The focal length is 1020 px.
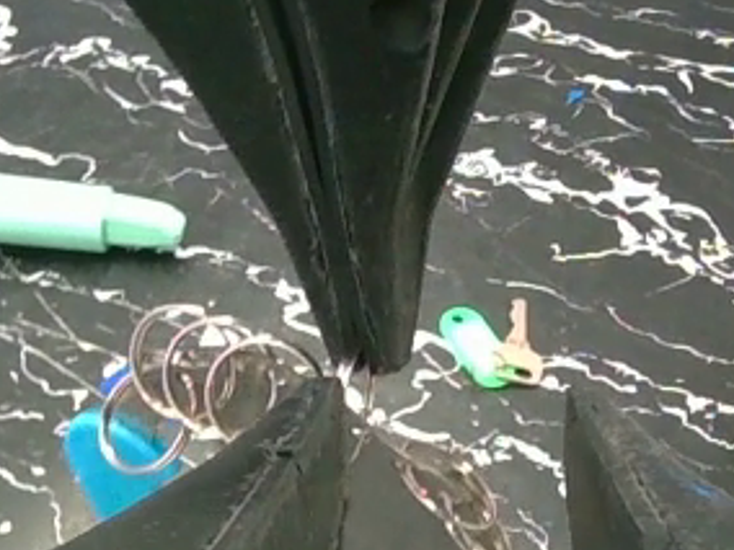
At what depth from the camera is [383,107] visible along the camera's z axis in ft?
0.441

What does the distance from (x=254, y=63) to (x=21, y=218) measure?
393 mm

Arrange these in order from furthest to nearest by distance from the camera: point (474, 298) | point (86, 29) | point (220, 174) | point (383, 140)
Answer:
1. point (86, 29)
2. point (220, 174)
3. point (474, 298)
4. point (383, 140)

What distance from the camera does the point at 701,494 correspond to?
0.317 ft

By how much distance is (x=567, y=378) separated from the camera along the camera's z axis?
1.553 feet

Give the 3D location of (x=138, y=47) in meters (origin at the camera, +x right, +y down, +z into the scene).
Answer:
(-0.137, -0.137, 0.627)

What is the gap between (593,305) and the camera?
50.4cm

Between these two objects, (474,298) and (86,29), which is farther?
(86,29)

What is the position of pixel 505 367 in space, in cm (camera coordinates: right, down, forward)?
(6.6, 4.4, 47.3)

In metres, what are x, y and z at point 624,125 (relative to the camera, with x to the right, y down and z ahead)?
(0.155, -0.090, 0.597)

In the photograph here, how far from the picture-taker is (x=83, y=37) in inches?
24.92

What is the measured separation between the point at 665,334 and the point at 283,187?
1.245 ft

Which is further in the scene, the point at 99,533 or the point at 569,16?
the point at 569,16

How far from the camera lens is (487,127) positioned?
23.26 inches

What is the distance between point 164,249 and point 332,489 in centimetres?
39.4

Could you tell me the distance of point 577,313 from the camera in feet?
1.639

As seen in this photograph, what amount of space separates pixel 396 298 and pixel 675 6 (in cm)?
58.7

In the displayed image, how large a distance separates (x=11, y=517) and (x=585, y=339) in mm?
267

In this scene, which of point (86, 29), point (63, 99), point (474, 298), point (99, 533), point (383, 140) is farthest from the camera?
point (86, 29)

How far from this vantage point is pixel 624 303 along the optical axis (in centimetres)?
50.6

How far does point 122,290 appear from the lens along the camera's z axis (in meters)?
0.502

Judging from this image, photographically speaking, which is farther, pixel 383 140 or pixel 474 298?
pixel 474 298

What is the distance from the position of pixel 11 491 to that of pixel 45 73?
0.276m
